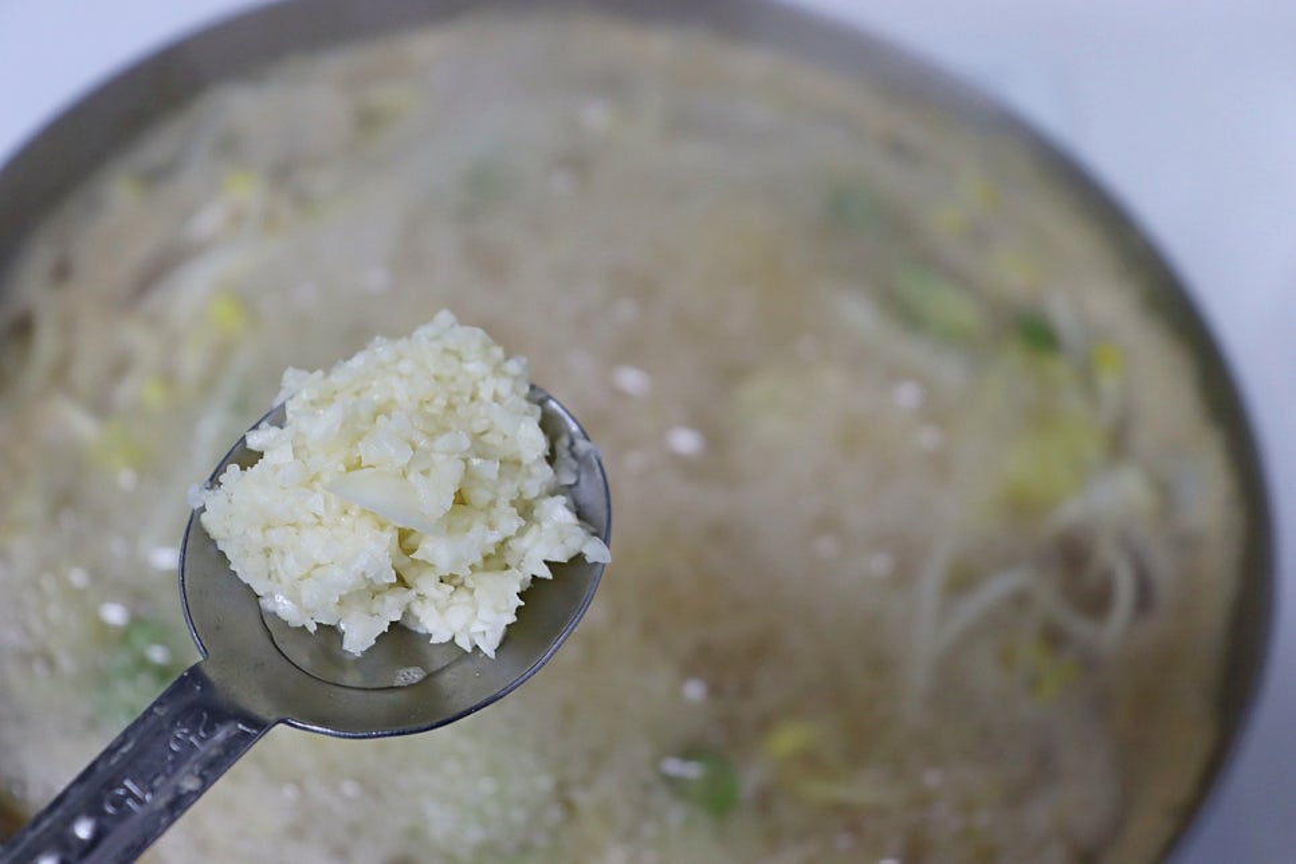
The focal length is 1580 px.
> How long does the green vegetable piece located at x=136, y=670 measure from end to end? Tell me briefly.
About 2.0 centimeters, I think.
